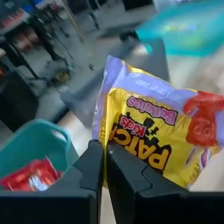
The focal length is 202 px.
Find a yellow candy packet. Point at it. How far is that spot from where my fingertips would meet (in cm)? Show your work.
Where the fingertips would meet: pixel (104, 149), depth ~ 11.0 cm
Yellow candy packet: pixel (165, 134), depth ~ 10.2 cm
Forward = object depth - fingertip depth = 10.2 - 11.0 = -0.8 cm
Right of the fingertips ~ 3.1 cm
Down from the fingertips ~ -0.8 cm
Straight-line distance = sqrt(forward**2 + right**2 + down**2) = sqrt((-0.8)**2 + 3.1**2 + (-0.8)**2) = 3.3 cm
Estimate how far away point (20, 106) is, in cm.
248.9
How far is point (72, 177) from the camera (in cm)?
6.6
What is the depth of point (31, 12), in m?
2.97
